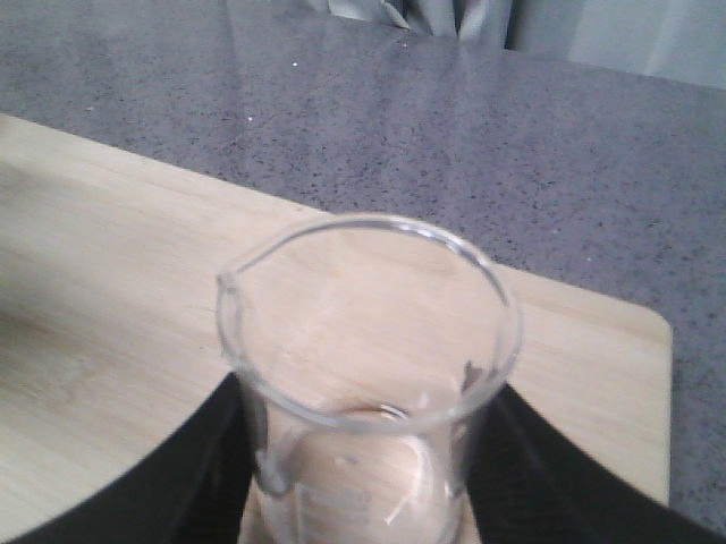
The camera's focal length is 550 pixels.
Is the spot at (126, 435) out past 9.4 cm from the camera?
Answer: Yes.
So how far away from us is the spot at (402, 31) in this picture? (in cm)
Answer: Around 49.2 cm.
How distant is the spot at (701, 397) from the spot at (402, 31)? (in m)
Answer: Around 0.404 m.
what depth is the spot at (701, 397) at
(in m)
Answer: Around 0.181 m.
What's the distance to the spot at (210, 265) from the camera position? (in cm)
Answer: Around 19.0 cm.
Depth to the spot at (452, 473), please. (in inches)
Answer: Around 4.8 in.
